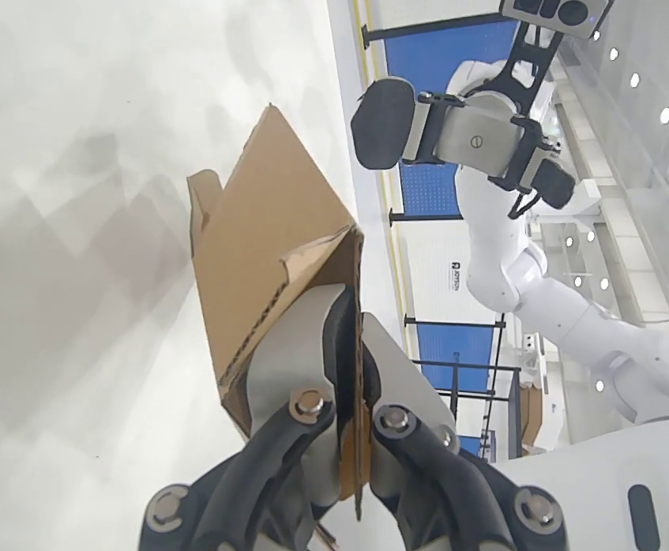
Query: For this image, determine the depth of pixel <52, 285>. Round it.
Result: About 19cm
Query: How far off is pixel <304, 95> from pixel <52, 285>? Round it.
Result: About 38cm
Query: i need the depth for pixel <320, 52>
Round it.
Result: About 53cm
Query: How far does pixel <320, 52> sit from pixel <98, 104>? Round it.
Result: About 39cm
